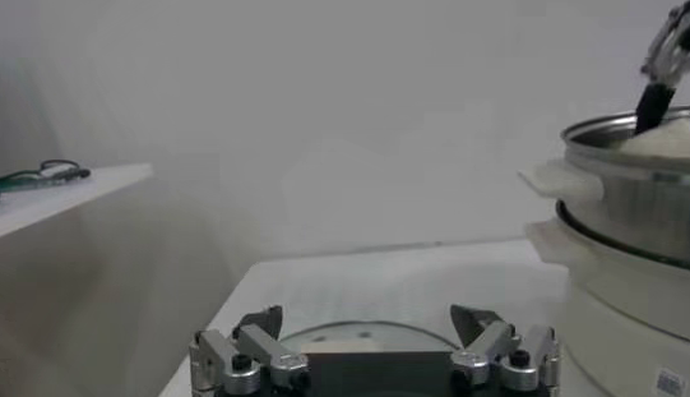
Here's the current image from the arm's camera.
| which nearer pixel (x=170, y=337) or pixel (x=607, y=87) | pixel (x=607, y=87) |
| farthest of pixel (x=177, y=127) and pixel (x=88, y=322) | pixel (x=88, y=322) |
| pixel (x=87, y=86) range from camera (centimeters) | 71.5 |
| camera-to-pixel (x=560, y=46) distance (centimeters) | 62.7 |
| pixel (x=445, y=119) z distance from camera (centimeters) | 67.3 |
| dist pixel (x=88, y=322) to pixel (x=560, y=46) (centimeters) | 100.3 |
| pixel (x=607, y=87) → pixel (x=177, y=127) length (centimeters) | 69.1 |
